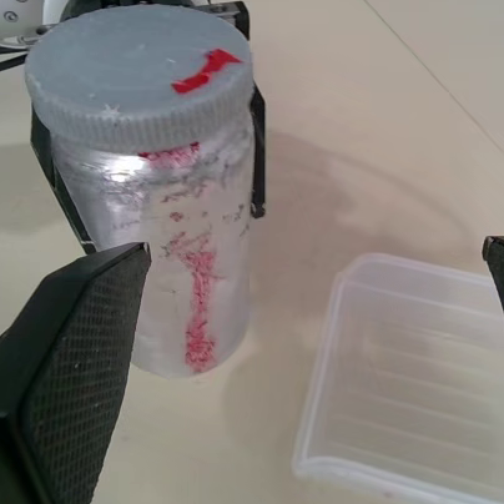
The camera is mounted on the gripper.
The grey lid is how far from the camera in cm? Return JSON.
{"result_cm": 10.4}
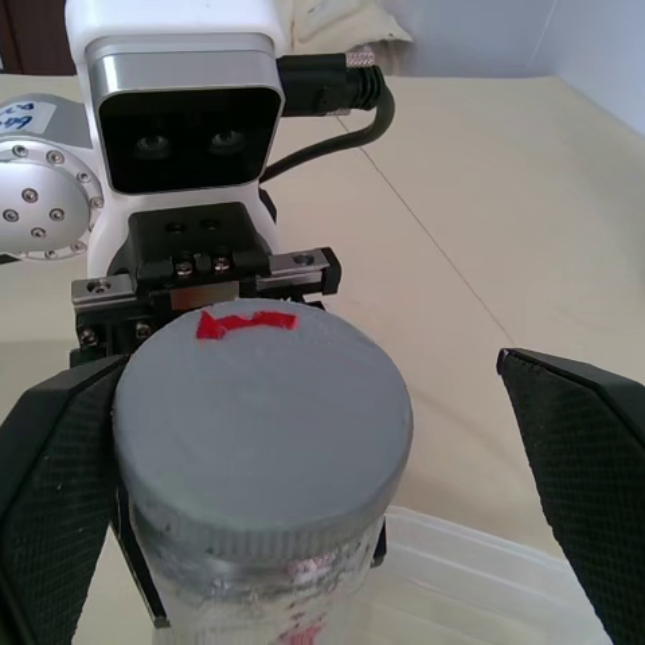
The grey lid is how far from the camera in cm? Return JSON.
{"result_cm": 7.6}
